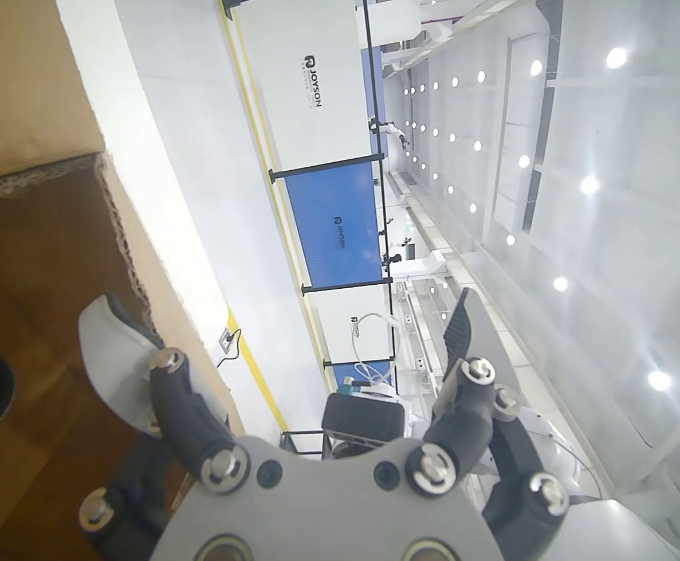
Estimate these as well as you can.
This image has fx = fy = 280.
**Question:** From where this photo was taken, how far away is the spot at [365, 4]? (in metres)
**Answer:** 2.09 meters

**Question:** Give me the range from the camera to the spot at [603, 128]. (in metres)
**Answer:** 3.39 meters

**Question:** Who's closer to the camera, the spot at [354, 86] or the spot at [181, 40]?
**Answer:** The spot at [181, 40]

